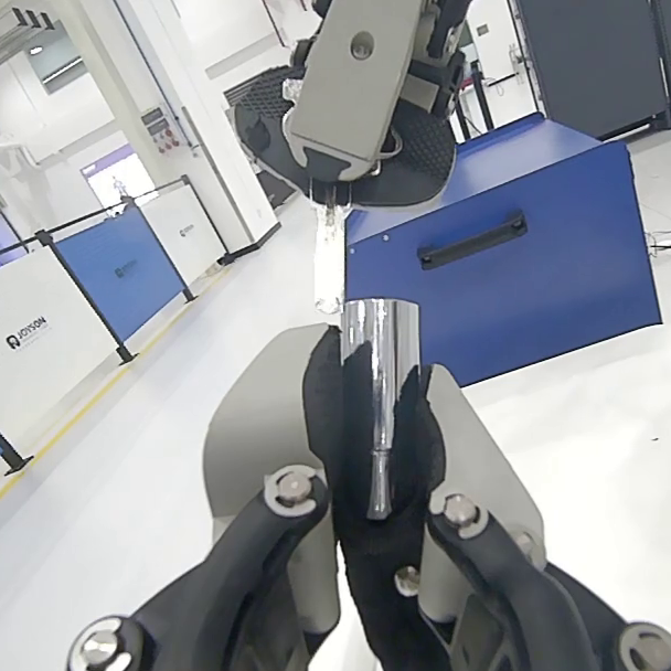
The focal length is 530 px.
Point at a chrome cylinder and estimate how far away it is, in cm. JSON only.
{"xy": [379, 333], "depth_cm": 12.5}
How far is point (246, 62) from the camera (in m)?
6.708
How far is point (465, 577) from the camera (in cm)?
8.4
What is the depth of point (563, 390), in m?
0.606
